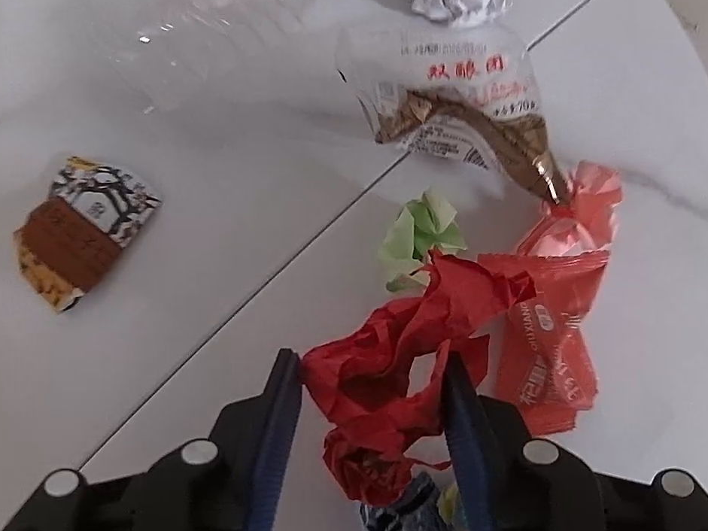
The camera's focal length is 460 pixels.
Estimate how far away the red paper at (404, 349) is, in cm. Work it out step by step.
True size ≈ 6.6 cm
Endpoints: (325, 462), (468, 261)
Size in the image = √((468 − 325)² + (462 − 261)²) = 247 px
Distance from the camera = focal length × true size / size in the image = 460 × 6.6 / 247 = 12.3 cm
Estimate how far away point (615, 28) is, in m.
0.273
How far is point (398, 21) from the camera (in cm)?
23.9
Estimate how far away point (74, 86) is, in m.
0.200
